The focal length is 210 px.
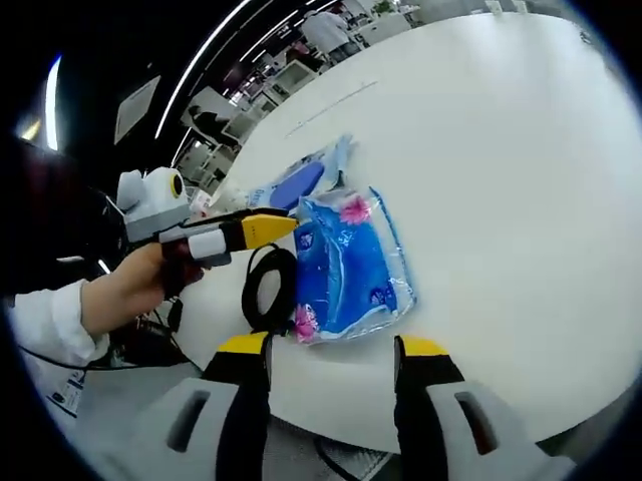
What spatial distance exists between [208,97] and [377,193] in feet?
19.951

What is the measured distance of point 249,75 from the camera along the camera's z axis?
2.486 meters

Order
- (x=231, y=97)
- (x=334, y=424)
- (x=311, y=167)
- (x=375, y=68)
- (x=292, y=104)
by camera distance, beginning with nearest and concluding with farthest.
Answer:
1. (x=334, y=424)
2. (x=311, y=167)
3. (x=375, y=68)
4. (x=292, y=104)
5. (x=231, y=97)

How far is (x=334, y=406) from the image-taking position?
0.432ft

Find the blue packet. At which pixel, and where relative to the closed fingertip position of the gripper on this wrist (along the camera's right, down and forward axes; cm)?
(346, 266), offset (0.1, -3.9, 3.3)

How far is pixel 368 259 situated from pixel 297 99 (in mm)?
840

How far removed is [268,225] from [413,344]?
13.3cm

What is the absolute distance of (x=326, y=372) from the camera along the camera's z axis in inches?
5.98

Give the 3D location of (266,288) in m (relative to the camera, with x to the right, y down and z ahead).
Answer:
(-0.080, 0.055, 0.254)

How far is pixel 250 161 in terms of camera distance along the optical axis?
0.636 metres

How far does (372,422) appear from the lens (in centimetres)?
10.8

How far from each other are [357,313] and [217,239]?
0.126 meters

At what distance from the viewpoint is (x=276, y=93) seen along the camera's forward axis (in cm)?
298.5

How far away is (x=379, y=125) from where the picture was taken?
0.261 m

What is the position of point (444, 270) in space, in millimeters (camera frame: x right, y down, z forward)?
(80, 18, 132)

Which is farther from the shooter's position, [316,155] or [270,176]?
[270,176]

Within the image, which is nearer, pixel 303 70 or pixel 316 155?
pixel 316 155

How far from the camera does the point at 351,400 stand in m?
0.127
